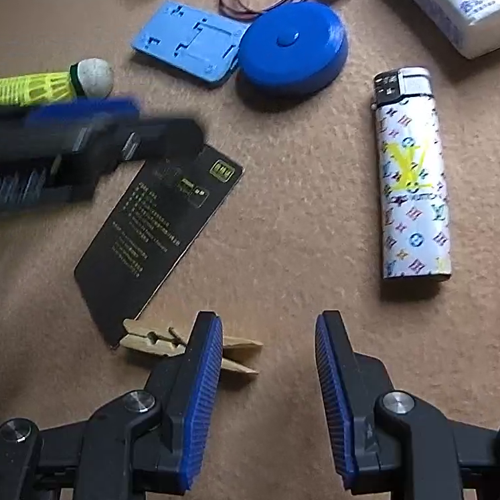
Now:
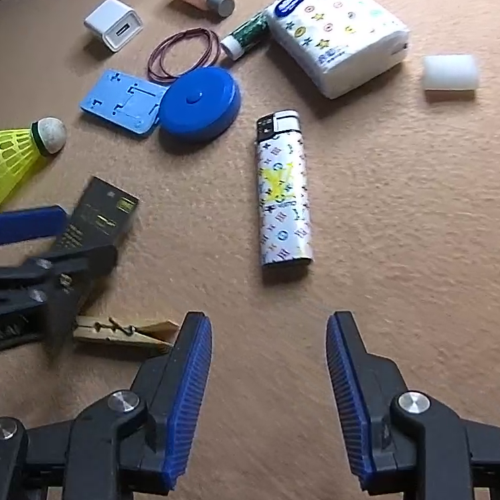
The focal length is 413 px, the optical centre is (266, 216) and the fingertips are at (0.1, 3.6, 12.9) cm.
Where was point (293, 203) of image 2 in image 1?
[431, 197]
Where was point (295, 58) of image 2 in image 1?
[419, 2]
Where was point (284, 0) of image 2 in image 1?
out of view
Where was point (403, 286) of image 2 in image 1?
out of view
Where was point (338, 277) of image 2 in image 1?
[478, 298]
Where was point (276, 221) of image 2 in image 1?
[407, 219]
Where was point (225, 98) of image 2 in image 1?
[332, 43]
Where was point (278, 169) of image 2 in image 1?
[408, 146]
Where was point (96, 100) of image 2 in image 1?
[152, 37]
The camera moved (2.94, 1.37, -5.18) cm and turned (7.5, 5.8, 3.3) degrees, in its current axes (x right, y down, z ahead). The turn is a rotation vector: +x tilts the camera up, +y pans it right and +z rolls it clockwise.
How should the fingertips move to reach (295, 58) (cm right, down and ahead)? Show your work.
In image 1: (419, 2)
Lens distortion: too large to triangulate
Depth ≈ 22.7 cm
Right of the camera ≈ 1.7 cm
Down from the camera ≈ -9.2 cm
From the fingertips = (right, down, depth) − fingertips = (1.7, -9.2, 22.7) − (0.1, 3.6, 12.9) = (1.6, -12.8, 9.8) cm
Would the fingertips close on that exact spot? no
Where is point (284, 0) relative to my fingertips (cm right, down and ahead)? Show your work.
In image 1: out of view, so can't triangulate
Depth ≈ 22.4 cm
Right of the camera ≈ 1.1 cm
Down from the camera ≈ -13.0 cm
From the fingertips = (right, down, depth) − fingertips = (1.1, -13.0, 22.4) − (0.1, 3.6, 12.9) = (1.0, -16.6, 9.5) cm
Would the fingertips close on that exact spot? no
